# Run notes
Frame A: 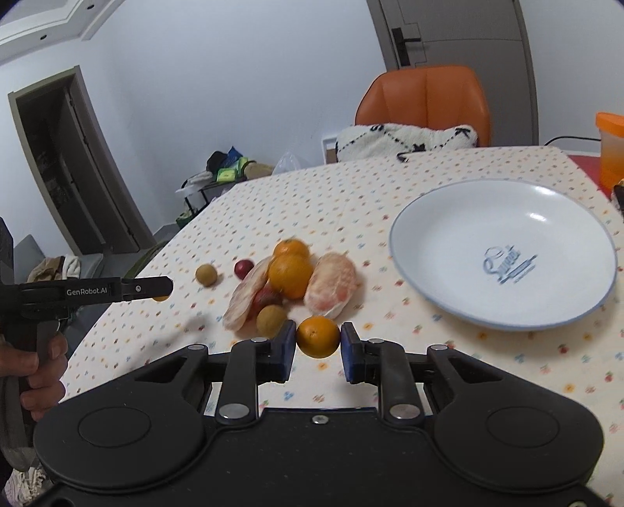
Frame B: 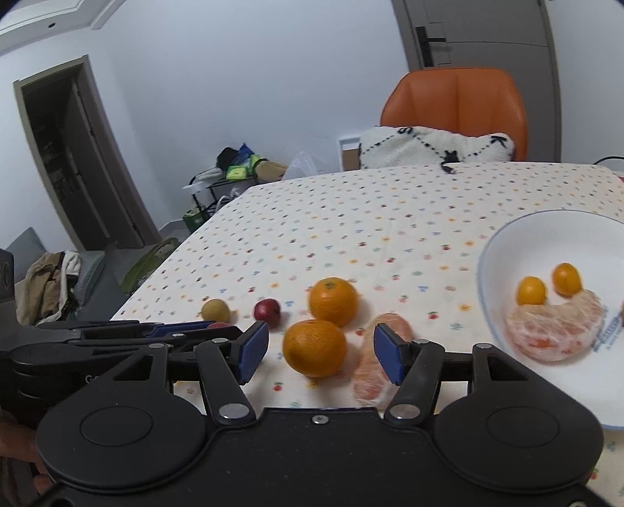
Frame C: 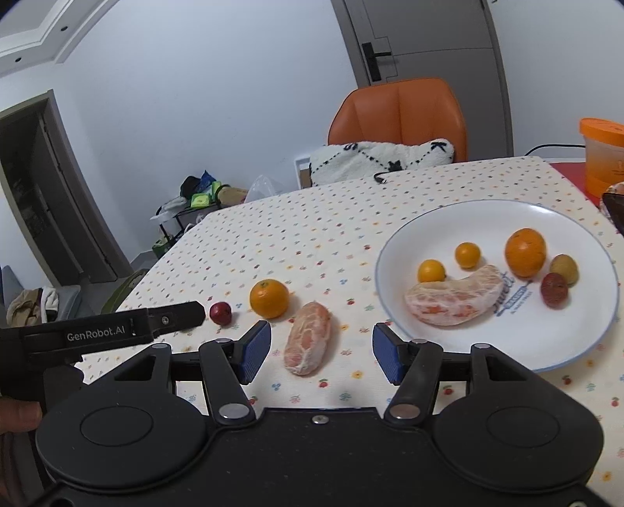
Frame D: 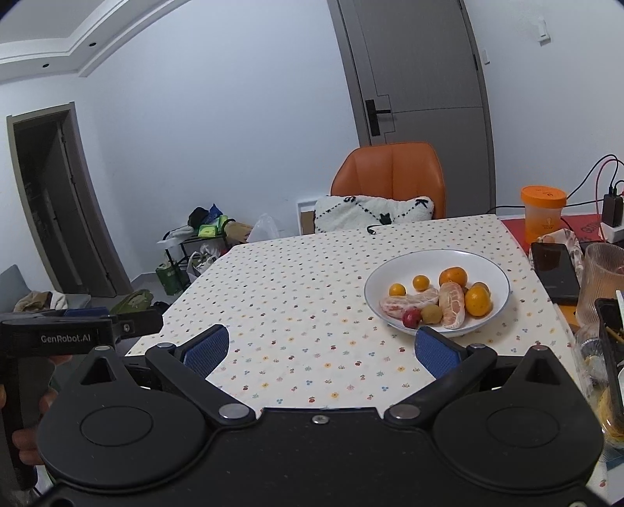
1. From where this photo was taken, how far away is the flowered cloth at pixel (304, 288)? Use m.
0.52 m or so.
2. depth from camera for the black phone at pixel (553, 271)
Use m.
0.36 m, roughly.
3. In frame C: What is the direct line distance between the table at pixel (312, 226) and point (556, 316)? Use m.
Best guess: 0.33 m.
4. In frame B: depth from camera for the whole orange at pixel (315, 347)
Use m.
Close to 0.16 m.
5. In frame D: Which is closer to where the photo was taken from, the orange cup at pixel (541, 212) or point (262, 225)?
The orange cup at pixel (541, 212) is closer to the camera.
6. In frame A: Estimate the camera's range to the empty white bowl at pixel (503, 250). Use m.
Estimated at 0.23 m.
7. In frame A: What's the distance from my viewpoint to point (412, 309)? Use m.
Maybe 0.22 m.
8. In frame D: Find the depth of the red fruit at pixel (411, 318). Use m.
0.35 m, roughly.
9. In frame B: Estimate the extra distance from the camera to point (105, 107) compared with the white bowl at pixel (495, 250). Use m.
Point (105, 107) is farther by 1.67 m.
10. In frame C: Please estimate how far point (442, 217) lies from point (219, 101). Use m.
~1.83 m
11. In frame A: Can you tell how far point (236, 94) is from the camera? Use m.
1.69 m, roughly.
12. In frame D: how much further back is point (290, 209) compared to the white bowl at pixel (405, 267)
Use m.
The gap is 1.59 m.
